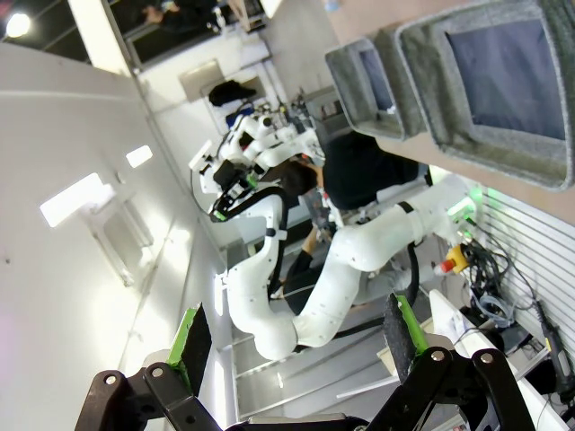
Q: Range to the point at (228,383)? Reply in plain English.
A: Roughly 345 cm from the viewpoint.
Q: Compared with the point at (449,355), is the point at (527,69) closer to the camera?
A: no
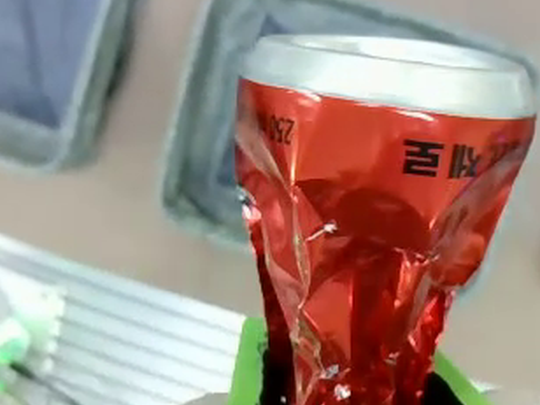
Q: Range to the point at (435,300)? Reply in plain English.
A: Roughly 10 cm from the viewpoint.
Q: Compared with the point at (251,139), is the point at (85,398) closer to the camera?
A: no
